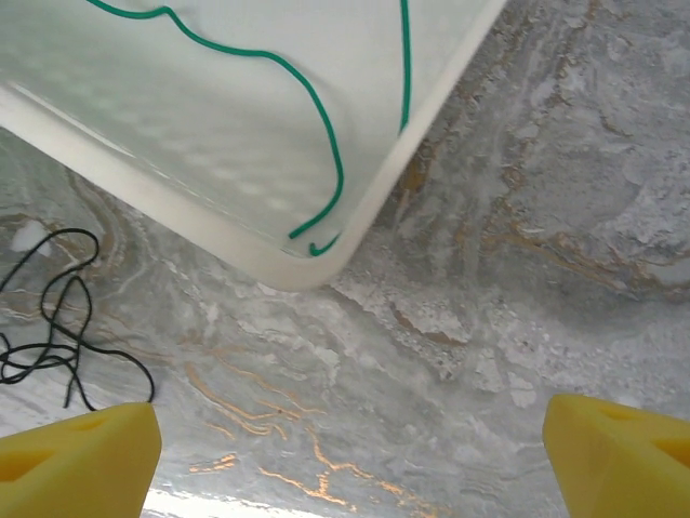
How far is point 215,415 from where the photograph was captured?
20.2 cm

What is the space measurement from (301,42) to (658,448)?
0.219 metres

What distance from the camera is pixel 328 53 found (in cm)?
21.5

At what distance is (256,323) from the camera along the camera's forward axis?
206 mm

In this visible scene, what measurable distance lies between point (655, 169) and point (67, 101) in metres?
0.302

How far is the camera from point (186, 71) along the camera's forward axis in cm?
22.0

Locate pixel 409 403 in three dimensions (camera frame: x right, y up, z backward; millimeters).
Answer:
(30, -68, -197)

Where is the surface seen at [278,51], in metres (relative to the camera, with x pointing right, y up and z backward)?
(-0.034, 0.107, -0.217)

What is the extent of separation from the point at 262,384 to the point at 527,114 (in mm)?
186

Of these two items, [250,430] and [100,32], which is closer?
[250,430]

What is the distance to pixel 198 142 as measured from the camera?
0.215 meters

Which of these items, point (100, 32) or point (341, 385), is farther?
point (100, 32)

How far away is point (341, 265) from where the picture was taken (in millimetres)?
123

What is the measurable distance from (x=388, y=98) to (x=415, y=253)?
0.078m

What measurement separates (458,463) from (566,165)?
15.1cm

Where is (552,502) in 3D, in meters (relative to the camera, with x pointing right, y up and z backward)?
(0.093, -0.110, -0.188)

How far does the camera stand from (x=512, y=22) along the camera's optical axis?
0.215 meters

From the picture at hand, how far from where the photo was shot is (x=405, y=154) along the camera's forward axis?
0.126 metres

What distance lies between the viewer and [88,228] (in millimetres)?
216

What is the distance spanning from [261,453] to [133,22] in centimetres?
23.3
